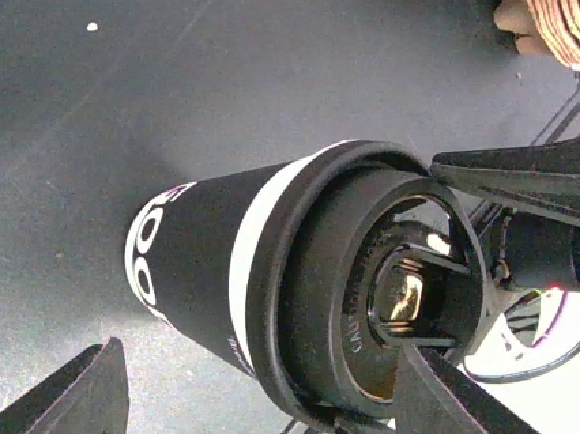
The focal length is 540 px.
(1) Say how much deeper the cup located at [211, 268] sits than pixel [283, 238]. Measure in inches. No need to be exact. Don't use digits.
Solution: one inch
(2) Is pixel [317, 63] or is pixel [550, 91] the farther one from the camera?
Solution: pixel [550, 91]
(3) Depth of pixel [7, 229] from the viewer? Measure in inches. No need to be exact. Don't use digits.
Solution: eight inches
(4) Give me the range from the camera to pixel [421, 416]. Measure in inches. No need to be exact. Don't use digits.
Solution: three inches
